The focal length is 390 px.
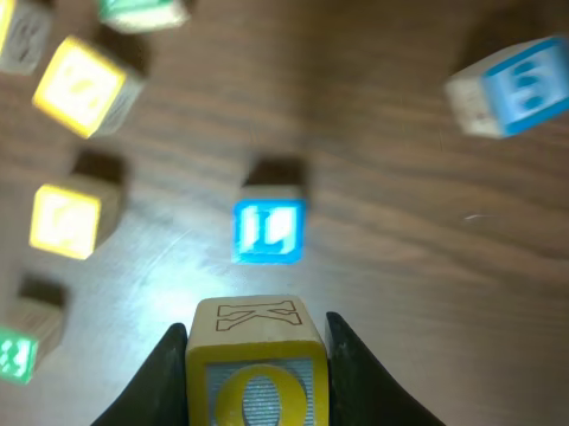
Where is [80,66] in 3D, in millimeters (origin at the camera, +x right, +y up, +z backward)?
(-86, 62, -153)

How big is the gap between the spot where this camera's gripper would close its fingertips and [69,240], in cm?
12.4

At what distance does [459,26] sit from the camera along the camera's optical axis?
186mm

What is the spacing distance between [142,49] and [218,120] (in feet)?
0.16

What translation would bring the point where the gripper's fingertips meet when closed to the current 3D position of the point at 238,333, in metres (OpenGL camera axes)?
(0.000, 0.009, 0.012)

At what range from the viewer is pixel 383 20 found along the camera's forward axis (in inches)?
7.21

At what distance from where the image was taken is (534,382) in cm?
24.1

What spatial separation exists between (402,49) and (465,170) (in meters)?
0.07

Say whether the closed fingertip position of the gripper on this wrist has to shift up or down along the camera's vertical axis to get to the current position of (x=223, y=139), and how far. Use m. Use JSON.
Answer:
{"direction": "up", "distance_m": 0.072}

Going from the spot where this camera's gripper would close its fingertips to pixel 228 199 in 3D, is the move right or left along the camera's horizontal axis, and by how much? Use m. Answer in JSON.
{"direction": "left", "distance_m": 0.020}

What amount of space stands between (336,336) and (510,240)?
0.17 metres

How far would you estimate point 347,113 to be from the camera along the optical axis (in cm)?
19.4

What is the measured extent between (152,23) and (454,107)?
149 millimetres

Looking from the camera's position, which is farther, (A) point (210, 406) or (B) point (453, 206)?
(B) point (453, 206)

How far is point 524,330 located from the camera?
0.23 meters

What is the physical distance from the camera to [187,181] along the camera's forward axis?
0.653 ft

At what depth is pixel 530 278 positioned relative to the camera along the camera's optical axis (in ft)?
0.73

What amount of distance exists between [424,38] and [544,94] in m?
0.06

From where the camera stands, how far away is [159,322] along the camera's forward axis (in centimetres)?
22.1

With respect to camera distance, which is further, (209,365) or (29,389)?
(29,389)

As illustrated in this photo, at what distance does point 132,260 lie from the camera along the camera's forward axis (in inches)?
8.27

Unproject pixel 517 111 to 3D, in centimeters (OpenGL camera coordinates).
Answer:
(9.5, 4.2, -16.7)

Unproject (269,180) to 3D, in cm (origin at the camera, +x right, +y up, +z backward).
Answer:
(-0.8, 1.7, -20.1)

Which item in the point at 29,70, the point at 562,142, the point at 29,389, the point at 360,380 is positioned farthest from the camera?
the point at 29,389

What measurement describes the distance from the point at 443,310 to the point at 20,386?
26.5cm

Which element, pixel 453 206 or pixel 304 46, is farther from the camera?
pixel 453 206

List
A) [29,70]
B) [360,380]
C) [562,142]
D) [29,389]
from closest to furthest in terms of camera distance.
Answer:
[360,380] → [29,70] → [562,142] → [29,389]
